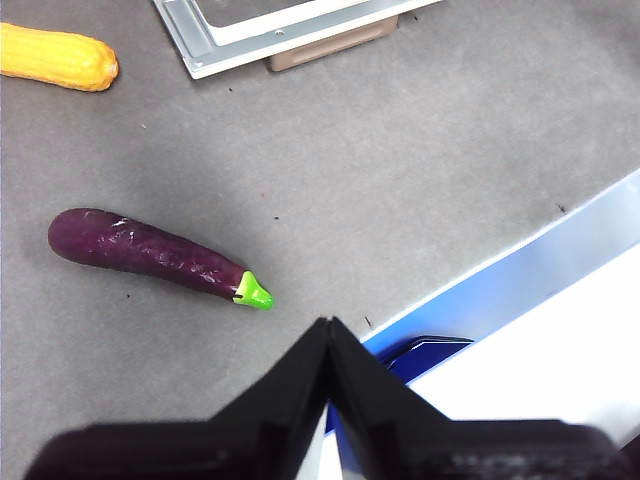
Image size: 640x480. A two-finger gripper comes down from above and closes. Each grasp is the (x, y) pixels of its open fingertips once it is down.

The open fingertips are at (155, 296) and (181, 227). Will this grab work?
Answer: Yes

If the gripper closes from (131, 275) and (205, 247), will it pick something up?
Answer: No

